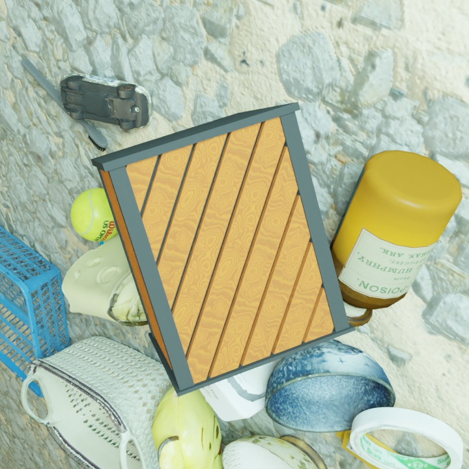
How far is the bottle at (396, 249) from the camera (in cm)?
46.0
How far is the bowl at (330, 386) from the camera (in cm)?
55.5
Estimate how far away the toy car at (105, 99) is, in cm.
64.3
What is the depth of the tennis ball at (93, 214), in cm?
72.9
